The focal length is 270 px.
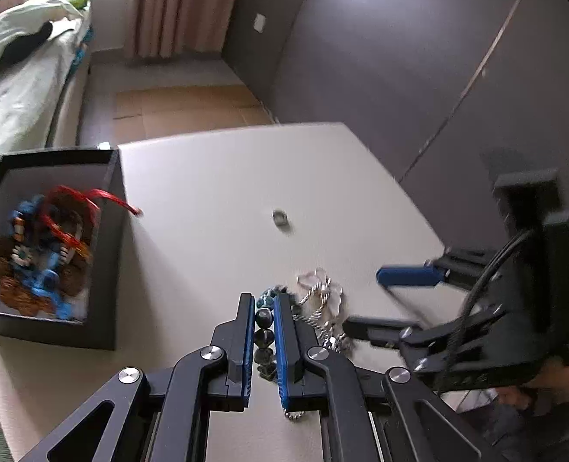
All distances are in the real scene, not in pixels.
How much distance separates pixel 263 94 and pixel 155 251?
118.1 centimetres

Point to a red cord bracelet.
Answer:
(65, 208)

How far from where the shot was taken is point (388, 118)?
0.656 metres

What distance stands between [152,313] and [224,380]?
0.343ft

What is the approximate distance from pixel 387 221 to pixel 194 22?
5.079 ft

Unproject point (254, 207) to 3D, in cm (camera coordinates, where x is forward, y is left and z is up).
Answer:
(22.6, 2.5, 2.0)

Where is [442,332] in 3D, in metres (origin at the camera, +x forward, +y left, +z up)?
(0.122, -0.089, -0.055)

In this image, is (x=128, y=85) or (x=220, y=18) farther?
(x=220, y=18)

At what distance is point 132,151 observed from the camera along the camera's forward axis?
216 millimetres

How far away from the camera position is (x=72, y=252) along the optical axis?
0.121m

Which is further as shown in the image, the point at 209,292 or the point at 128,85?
the point at 128,85

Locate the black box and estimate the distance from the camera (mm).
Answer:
[111, 278], 131 mm

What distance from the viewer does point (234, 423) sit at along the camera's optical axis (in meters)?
0.126

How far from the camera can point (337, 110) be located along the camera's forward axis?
0.806 metres

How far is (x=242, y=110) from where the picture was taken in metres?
1.111

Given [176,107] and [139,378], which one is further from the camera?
[176,107]

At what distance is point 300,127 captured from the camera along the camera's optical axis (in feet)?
1.048

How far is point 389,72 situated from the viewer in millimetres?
603

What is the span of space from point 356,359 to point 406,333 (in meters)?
0.057
